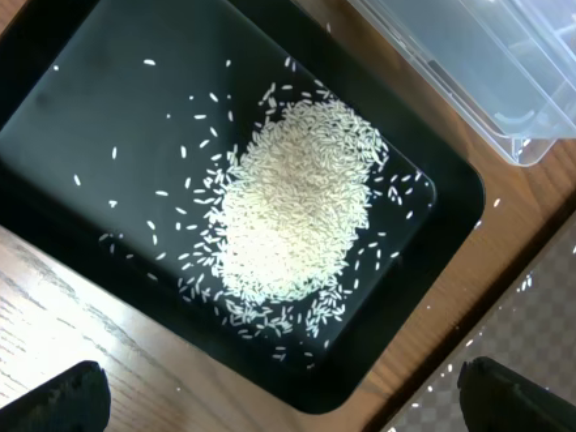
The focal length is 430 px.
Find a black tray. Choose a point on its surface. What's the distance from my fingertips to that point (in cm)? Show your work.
Where the fingertips would meet: pixel (277, 382), depth ≈ 9.5 cm
Black tray: pixel (62, 98), depth ≈ 24.6 cm
Ahead = object depth - fingertip depth = 24.6 - 9.5 = 15.1 cm
Right of the fingertips ≈ -12.7 cm
Down from the fingertips ≈ -11.2 cm
Straight-line distance = sqrt(ahead^2 + right^2 + down^2) = sqrt(15.1^2 + (-12.7)^2 + (-11.2)^2) = 22.7 cm
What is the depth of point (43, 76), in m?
0.243
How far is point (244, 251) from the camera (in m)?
0.280
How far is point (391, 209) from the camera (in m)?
0.299
